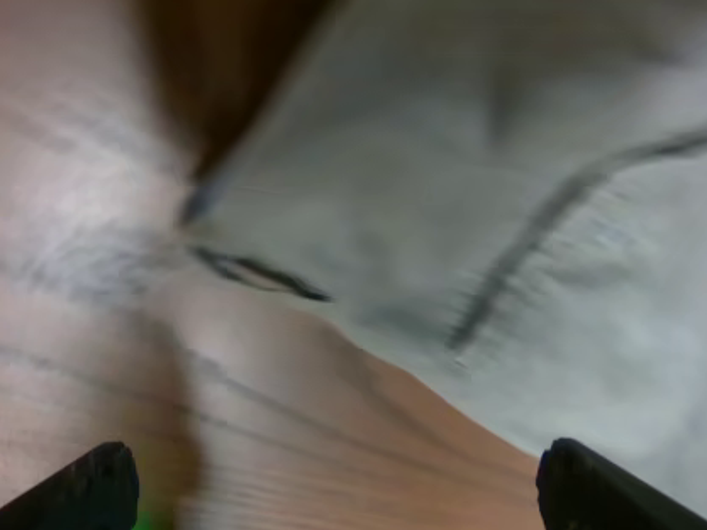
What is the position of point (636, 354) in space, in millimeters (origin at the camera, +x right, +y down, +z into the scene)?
(125, 40, 244)

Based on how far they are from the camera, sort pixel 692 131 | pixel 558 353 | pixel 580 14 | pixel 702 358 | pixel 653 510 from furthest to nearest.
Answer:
1. pixel 702 358
2. pixel 558 353
3. pixel 692 131
4. pixel 580 14
5. pixel 653 510

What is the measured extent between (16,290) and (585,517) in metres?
0.165

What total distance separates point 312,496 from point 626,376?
15.1cm

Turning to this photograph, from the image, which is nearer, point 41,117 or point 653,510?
point 653,510

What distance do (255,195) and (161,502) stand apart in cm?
13.8

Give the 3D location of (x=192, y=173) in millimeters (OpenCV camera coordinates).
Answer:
(-48, -27, 162)

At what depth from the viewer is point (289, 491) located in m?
0.235

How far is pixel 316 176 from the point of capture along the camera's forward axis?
0.172 meters

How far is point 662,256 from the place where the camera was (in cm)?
22.1

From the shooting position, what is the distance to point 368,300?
198mm

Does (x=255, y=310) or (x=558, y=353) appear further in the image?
(x=558, y=353)

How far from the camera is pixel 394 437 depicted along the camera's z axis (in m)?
0.234

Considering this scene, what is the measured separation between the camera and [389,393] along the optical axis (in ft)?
0.727

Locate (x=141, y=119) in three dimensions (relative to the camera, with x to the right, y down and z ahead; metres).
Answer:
(-0.059, -0.041, 0.152)

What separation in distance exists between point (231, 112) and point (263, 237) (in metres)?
0.041

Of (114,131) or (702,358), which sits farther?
(702,358)

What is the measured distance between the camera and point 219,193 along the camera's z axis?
6.58 inches

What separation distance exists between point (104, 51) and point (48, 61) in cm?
1.4

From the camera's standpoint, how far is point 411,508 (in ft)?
0.850

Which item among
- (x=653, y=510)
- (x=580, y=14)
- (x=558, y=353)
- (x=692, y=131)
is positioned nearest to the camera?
(x=653, y=510)

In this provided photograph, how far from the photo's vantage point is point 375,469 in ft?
0.790

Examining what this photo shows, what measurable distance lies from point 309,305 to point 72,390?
8.8 cm
